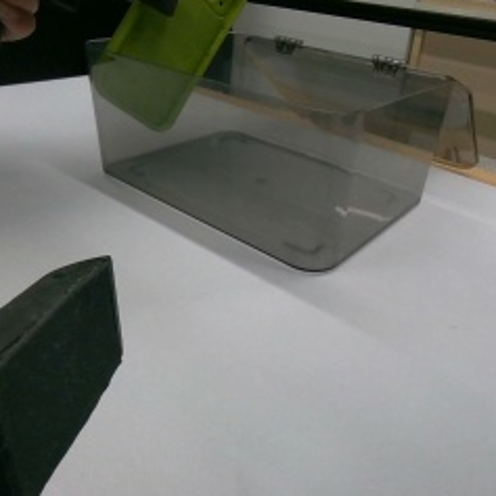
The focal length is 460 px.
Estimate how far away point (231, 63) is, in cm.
44.3
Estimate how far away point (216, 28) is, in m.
0.367
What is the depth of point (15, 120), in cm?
46.1
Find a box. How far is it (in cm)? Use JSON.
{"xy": [283, 145], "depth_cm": 24.5}
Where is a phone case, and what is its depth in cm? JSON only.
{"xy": [172, 42], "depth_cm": 35.9}
